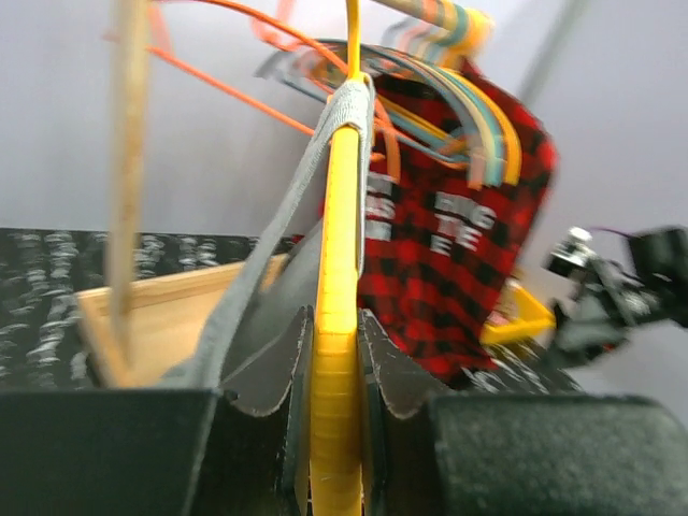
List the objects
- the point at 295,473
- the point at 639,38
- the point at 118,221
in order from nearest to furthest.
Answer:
1. the point at 295,473
2. the point at 118,221
3. the point at 639,38

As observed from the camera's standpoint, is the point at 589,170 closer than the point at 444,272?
No

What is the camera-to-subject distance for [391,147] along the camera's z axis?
0.764 metres

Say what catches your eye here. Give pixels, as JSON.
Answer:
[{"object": "grey strap", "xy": [255, 264]}, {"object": "yellow hanger", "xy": [335, 355]}]

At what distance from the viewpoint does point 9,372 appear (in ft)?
1.808

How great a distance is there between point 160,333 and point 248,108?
18.15 inches

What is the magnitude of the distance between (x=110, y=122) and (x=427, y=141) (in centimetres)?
55.5

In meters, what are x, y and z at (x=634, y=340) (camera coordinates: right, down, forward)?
(0.608, 0.165, 0.871)

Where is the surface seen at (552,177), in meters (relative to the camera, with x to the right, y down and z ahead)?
(0.320, -0.130, 0.645)

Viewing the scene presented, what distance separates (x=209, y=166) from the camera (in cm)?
86.6

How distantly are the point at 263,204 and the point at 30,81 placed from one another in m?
0.471

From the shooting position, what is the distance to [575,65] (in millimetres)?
965

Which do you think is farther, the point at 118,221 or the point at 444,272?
the point at 444,272

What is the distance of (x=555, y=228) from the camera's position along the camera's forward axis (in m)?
1.020

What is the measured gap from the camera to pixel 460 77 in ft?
2.131

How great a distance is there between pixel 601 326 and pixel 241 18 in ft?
2.412

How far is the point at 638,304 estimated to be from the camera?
0.511 m

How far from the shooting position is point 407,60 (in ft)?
1.908
